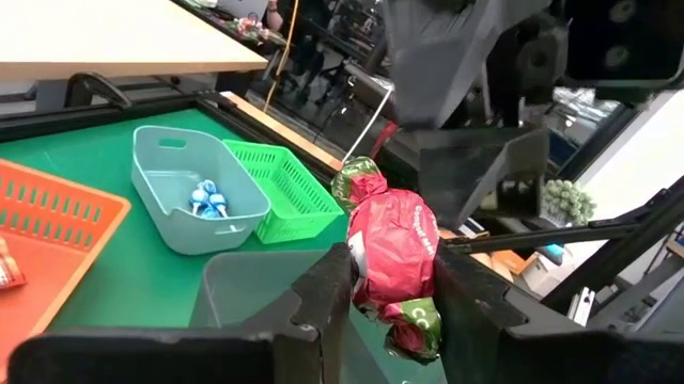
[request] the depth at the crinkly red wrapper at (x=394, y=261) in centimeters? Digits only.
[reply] 9.3
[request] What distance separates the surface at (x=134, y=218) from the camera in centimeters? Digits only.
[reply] 34.1
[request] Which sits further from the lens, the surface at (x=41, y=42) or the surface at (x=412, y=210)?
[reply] surface at (x=41, y=42)
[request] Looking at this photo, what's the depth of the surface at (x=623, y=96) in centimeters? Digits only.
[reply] 15.0
